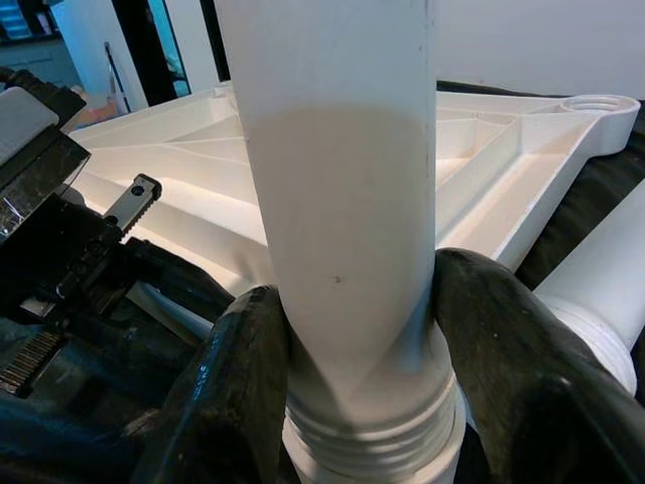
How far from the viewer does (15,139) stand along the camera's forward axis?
0.10 m

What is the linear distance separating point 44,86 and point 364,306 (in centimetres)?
10.9

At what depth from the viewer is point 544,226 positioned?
0.843 feet

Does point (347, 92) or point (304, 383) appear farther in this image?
point (304, 383)

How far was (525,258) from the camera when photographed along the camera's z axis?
23.5 centimetres

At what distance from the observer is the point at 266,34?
2.51 inches

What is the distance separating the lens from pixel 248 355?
0.07m

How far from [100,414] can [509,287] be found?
0.594 feet

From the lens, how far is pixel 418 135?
7.0 cm

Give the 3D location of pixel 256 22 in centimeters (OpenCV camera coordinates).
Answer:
(-1.0, -3.3, 6.2)

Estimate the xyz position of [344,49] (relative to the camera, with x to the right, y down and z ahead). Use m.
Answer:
(0.003, -0.029, 0.064)

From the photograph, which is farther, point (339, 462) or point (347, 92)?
point (339, 462)

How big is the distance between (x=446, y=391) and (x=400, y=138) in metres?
0.06

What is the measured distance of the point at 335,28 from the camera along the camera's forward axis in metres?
0.06

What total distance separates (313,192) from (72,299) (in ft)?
0.35

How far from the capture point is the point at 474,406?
0.07 meters

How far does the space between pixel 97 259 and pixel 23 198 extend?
0.04 meters

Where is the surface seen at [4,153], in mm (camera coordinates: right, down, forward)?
(-80, -21, 102)

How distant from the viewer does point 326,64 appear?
0.06 meters

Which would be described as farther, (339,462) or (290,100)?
(339,462)
